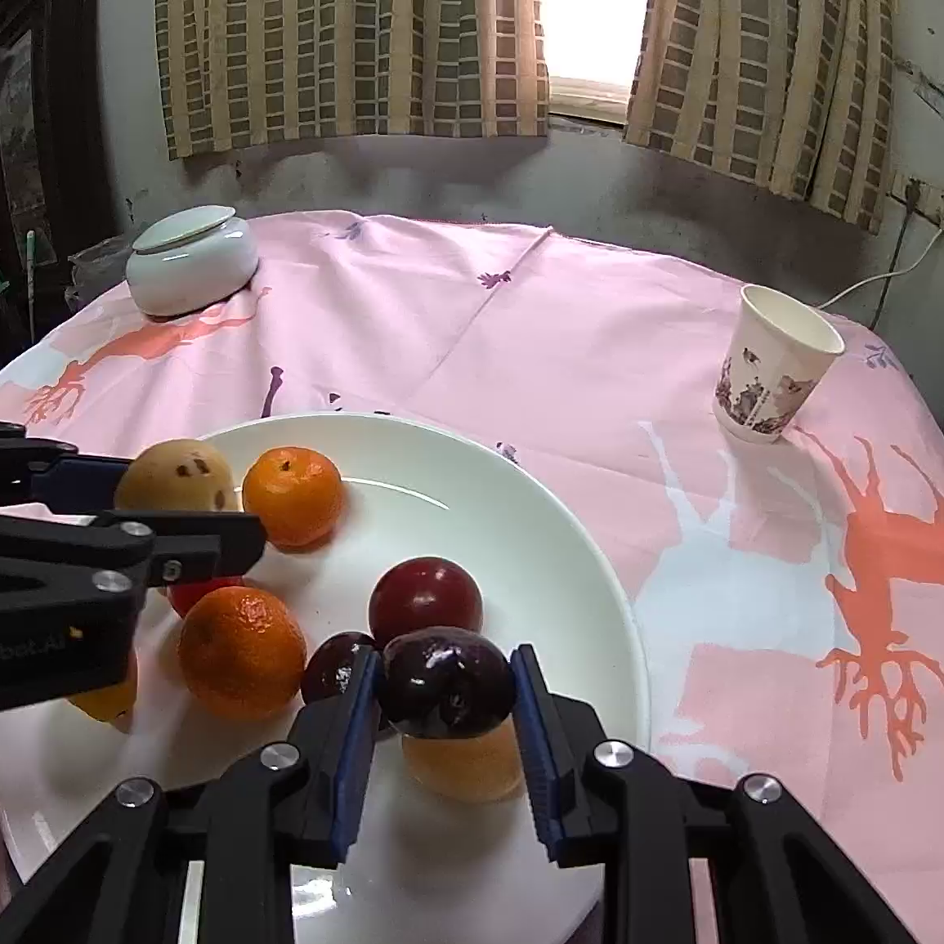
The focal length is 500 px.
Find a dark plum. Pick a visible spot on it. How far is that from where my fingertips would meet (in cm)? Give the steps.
Where the fingertips would meet: pixel (452, 673), depth: about 12.9 cm
Dark plum: pixel (448, 684), depth: about 10.1 cm
Ahead = object depth - fingertip depth = 10.1 - 12.9 = -2.8 cm
Right of the fingertips: about -0.1 cm
Down from the fingertips: about -0.5 cm
Straight-line distance = sqrt(ahead^2 + right^2 + down^2) = sqrt((-2.8)^2 + (-0.1)^2 + (-0.5)^2) = 2.8 cm
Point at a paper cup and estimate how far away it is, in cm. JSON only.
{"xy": [784, 348], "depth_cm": 21.4}
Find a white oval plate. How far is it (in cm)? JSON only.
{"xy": [444, 905], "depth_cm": 12.5}
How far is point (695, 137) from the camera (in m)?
0.547
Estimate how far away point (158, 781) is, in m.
0.148
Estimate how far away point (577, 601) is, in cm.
17.7
